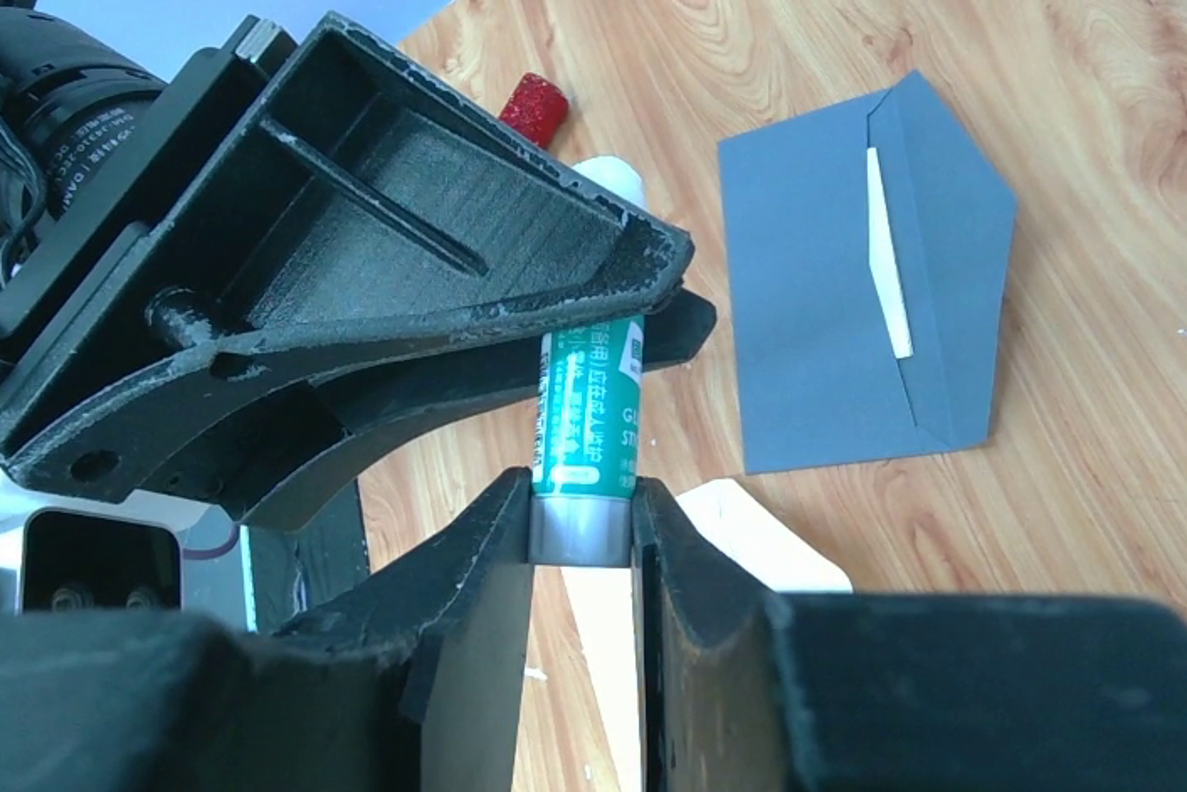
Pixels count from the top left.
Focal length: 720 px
To pick up the grey envelope, how wide is it across? Report lengths in cm.
15.1 cm
The white strip at pixel (x=878, y=222) — depth? Report lengths in cm.
40.6 cm
